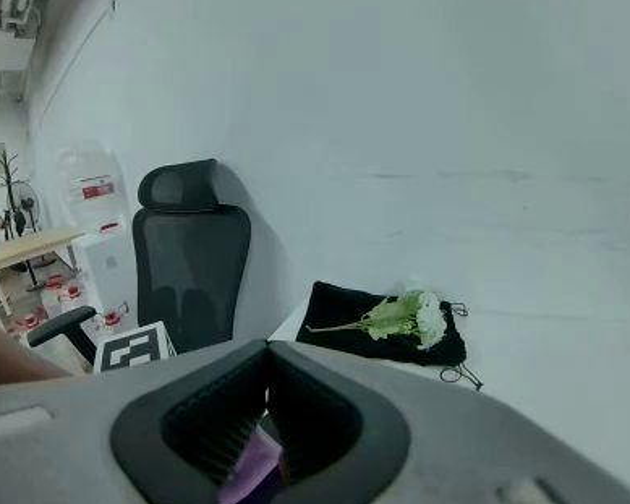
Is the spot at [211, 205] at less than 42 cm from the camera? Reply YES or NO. NO
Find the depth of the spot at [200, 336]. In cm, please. 73.6
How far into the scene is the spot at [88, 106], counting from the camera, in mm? 958
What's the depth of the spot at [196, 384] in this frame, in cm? 6.9
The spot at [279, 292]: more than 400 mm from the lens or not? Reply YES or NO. YES
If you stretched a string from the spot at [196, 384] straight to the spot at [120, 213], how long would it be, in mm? 1378
